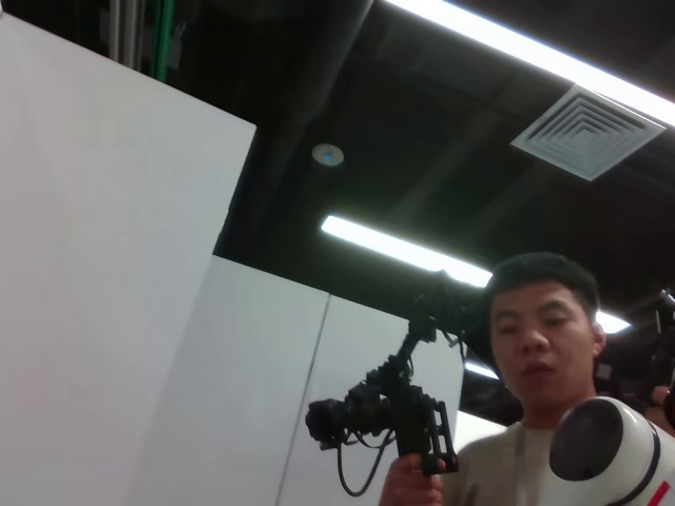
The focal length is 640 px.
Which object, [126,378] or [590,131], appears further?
[590,131]

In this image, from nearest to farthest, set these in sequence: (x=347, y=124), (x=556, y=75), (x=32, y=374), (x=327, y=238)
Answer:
(x=32, y=374), (x=556, y=75), (x=347, y=124), (x=327, y=238)

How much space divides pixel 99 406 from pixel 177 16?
2.504 meters

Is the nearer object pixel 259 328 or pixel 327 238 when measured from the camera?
pixel 259 328

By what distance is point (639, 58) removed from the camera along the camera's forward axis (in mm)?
2616

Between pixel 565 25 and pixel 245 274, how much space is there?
1.799 meters

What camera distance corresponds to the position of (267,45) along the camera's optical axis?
3.133 metres

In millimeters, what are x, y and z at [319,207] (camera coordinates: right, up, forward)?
(-74, 322, 4208)

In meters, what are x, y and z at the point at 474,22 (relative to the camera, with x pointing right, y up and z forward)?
(0.532, 0.867, 2.400)

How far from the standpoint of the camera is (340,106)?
3.417 metres

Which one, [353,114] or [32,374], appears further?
[353,114]

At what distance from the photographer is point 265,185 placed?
3.917 metres

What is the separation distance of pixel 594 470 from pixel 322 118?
319.7cm

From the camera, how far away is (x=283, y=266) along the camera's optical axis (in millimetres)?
4643

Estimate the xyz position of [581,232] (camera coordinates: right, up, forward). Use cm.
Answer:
(150.1, 14.1, 386.7)

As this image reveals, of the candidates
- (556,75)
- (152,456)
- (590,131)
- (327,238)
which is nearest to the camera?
(152,456)

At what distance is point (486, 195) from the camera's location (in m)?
3.782

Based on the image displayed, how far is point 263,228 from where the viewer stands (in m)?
4.475

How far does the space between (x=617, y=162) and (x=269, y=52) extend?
5.808ft

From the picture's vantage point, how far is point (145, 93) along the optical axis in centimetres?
95.1

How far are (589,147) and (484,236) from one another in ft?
4.003

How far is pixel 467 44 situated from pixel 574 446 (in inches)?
101.20

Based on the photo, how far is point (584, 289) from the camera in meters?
0.934
